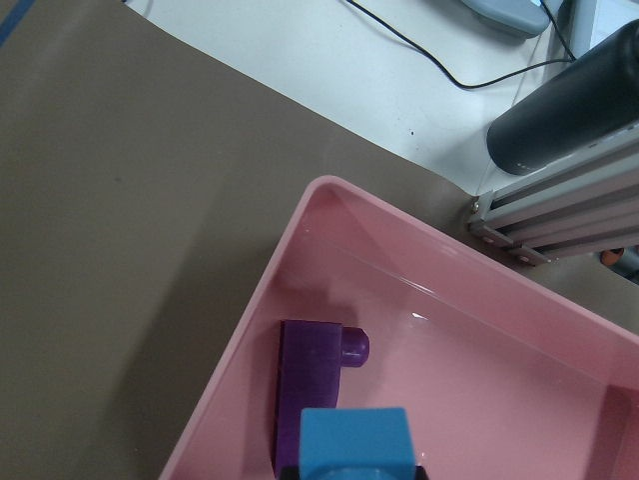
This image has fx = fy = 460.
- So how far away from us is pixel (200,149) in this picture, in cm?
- About 33.7 cm from the camera.
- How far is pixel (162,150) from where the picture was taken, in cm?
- I'd say 33.2 cm.
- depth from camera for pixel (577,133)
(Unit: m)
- Around 0.405 m.
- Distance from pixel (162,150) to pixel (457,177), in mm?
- Somewhere around 306 mm.
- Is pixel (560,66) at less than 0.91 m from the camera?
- Yes
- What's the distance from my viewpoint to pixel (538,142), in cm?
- Somewhere near 44.5 cm.
